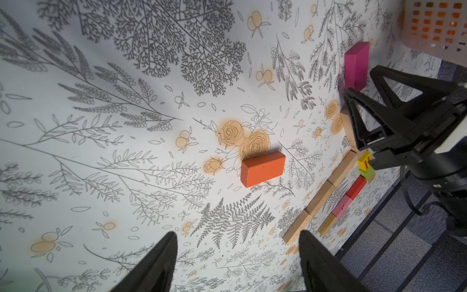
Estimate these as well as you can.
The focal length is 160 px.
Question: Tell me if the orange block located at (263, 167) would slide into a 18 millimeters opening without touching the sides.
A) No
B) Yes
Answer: A)

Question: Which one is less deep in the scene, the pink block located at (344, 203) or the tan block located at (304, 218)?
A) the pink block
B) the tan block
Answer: B)

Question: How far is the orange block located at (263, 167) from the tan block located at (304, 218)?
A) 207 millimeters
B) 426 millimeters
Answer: A)

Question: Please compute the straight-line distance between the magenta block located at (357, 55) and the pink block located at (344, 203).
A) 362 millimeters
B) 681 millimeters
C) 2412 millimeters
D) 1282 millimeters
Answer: A)

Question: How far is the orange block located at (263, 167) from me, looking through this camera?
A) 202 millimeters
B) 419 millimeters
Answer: A)

